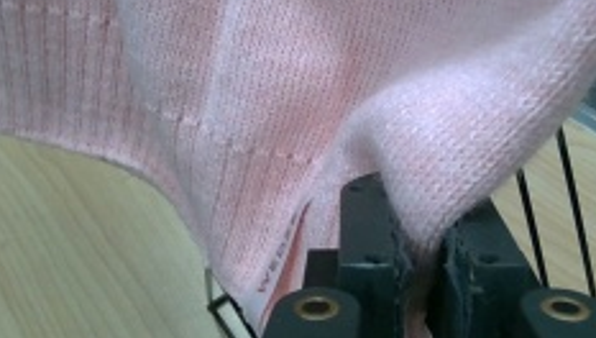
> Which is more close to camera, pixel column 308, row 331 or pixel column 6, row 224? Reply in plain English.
Comparing pixel column 308, row 331 and pixel column 6, row 224, the smaller distance from the camera belongs to pixel column 308, row 331.
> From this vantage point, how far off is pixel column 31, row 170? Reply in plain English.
Pixel column 31, row 170 has a depth from the camera of 18.6 inches.
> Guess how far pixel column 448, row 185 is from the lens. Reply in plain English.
The camera's distance to pixel column 448, row 185 comes out to 3.4 inches.
